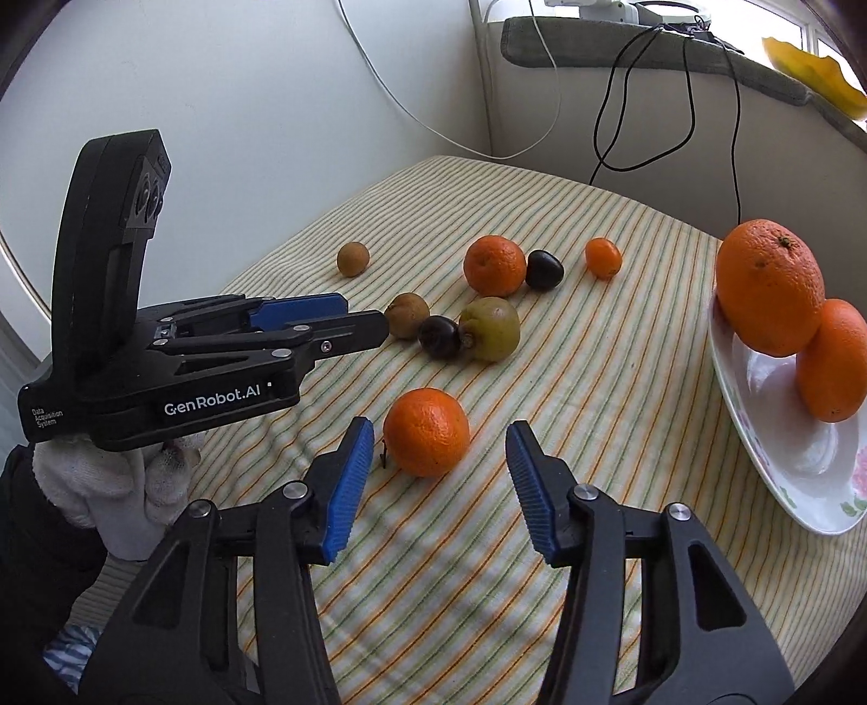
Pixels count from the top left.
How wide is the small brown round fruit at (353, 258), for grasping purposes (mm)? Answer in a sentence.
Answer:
In reality, the small brown round fruit at (353, 258) is 26 millimetres wide.
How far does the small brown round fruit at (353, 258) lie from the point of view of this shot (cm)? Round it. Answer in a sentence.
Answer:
The depth of the small brown round fruit at (353, 258) is 24 centimetres.
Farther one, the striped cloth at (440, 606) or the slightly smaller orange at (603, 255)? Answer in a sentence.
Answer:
For the striped cloth at (440, 606) versus the slightly smaller orange at (603, 255), the deeper object is the slightly smaller orange.
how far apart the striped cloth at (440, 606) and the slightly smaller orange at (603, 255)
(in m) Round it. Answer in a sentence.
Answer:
The straight-line distance between the striped cloth at (440, 606) and the slightly smaller orange at (603, 255) is 0.21 metres.
